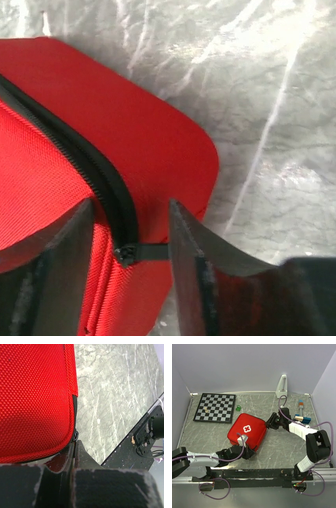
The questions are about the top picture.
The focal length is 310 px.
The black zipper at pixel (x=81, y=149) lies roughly 3.6 cm from the fingertips.
